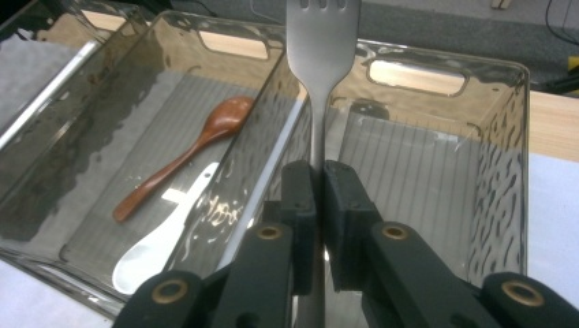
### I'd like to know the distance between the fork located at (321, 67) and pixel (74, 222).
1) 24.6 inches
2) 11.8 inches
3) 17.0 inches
2

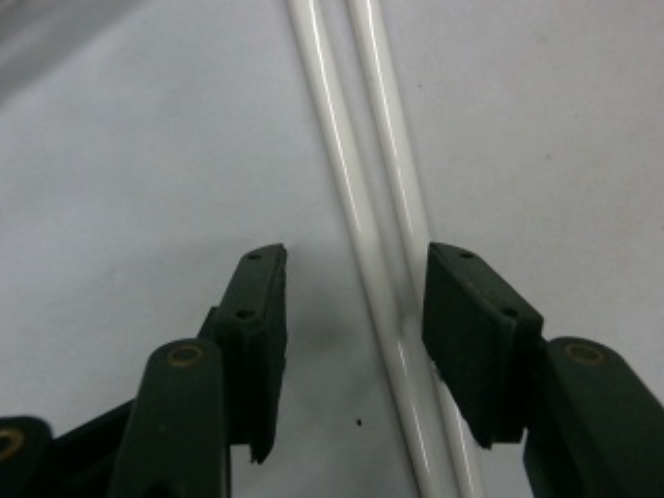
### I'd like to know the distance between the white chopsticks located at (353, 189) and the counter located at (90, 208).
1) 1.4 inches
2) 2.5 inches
2

